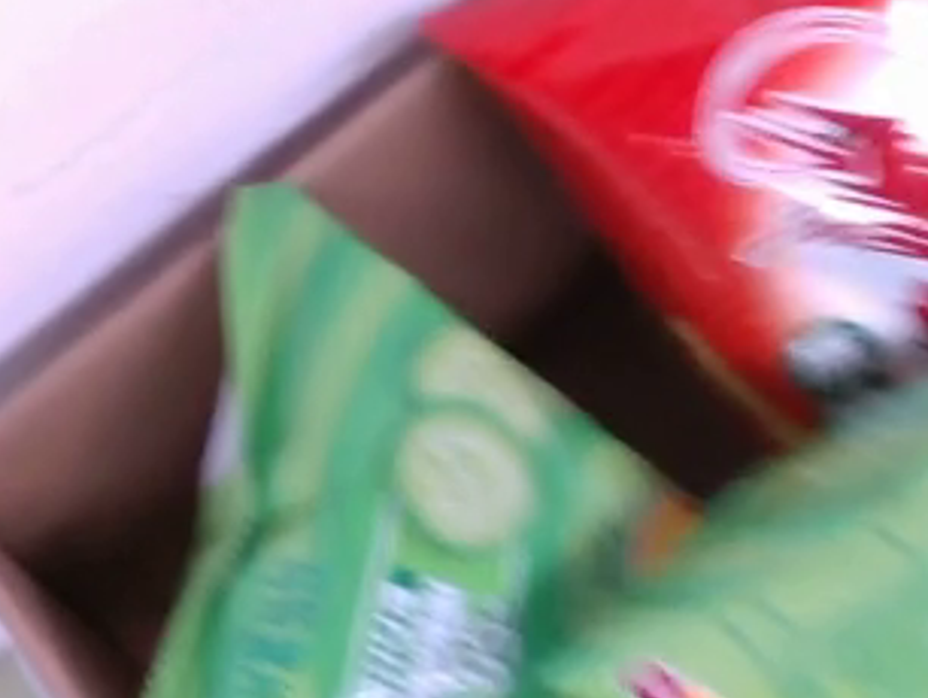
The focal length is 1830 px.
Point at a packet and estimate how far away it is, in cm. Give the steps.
Pixel: (413, 514)
Edge pixels: (203, 506), (591, 576)
Apparent size = √((591 − 203)² + (576 − 506)²) = 394 px
True size ≈ 8.1 cm
Depth = focal length × true size ÷ apparent size = 1830 × 8.1 ÷ 394 = 37.6 cm
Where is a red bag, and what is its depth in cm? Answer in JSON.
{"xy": [856, 104], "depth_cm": 36.9}
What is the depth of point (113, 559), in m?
0.462
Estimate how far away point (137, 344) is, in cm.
40.0
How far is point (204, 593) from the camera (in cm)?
36.4
